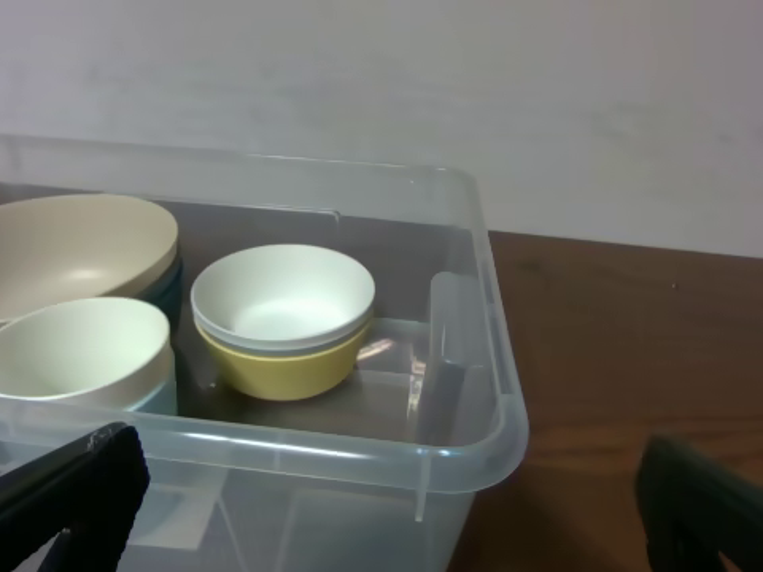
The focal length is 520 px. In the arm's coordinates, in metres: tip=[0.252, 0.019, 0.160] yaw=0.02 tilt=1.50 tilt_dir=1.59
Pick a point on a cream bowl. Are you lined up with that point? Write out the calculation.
Cream bowl: pixel (283, 296)
Where the gripper would land, going straight down: below the picture
Error right in the picture ≈ -0.074 m
Error up in the picture ≈ 0.262 m
Picture right, in the arm's axes = (cos(yaw), sin(yaw)) = (cos(0.02), sin(0.02)) = (1.000, 0.020)
Picture up, in the arm's axes = (-sin(yaw), cos(yaw)) = (-0.020, 1.000)
Move = error right × picture right + error up × picture up = -0.074 × (1.000, 0.020) + 0.262 × (-0.020, 1.000) = (-0.079, 0.261) m
New position = tip + move = (0.252, 0.019) + (-0.079, 0.261) = (0.173, 0.280) m
Length of the move = √((-0.079)² + 0.261²) = 0.273 m
Lined up (within 0.02 m)? 0.273 ≥ 0.02, so no
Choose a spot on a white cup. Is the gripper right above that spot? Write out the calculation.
White cup: pixel (81, 355)
Where the gripper would land, going straight down: below the picture
Error right in the picture ≈ -0.138 m
Error up in the picture ≈ 0.123 m
Picture right, in the arm's axes = (cos(yaw), sin(yaw)) = (cos(0.02), sin(0.02)) = (1.000, 0.020)
Picture up, in the arm's axes = (-sin(yaw), cos(yaw)) = (-0.020, 1.000)
Move = error right × picture right + error up × picture up = -0.138 × (1.000, 0.020) + 0.123 × (-0.020, 1.000) = (-0.140, 0.120) m
New position = tip + move = (0.252, 0.019) + (-0.140, 0.120) = (0.112, 0.139) m
Length of the move = √((-0.140)² + 0.120²) = 0.184 m
Lined up (within 0.02 m)? 0.184 ≥ 0.02, so no
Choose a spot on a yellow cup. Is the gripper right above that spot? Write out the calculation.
Yellow cup: pixel (286, 378)
Where the gripper would land, going straight down: below the picture
Error right in the picture ≈ -0.059 m
Error up in the picture ≈ 0.184 m
Picture right, in the arm's axes = (cos(yaw), sin(yaw)) = (cos(0.02), sin(0.02)) = (1.000, 0.020)
Picture up, in the arm's axes = (-sin(yaw), cos(yaw)) = (-0.020, 1.000)
Move = error right × picture right + error up × picture up = -0.059 × (1.000, 0.020) + 0.184 × (-0.020, 1.000) = (-0.063, 0.183) m
New position = tip + move = (0.252, 0.019) + (-0.063, 0.183) = (0.189, 0.202) m
Length of the move = √((-0.063)² + 0.183²) = 0.194 m
Lined up (within 0.02 m)? 0.194 ≥ 0.02, so no
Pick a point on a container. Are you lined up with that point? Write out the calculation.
Container: pixel (329, 482)
Where the gripper would land, going straight down: below the picture
Error right in the picture ≈ -0.015 m
Error up in the picture ≈ 0.037 m
Picture right, in the arm's axes = (cos(yaw), sin(yaw)) = (cos(0.02), sin(0.02)) = (1.000, 0.020)
Picture up, in the arm's axes = (-sin(yaw), cos(yaw)) = (-0.020, 1.000)
Move = error right × picture right + error up × picture up = -0.015 × (1.000, 0.020) + 0.037 × (-0.020, 1.000) = (-0.016, 0.037) m
New position = tip + move = (0.252, 0.019) + (-0.016, 0.037) = (0.236, 0.056) m
Length of the move = √((-0.016)² + 0.037²) = 0.040 m
Lined up (within 0.02 m)? 0.040 ≥ 0.02, so no
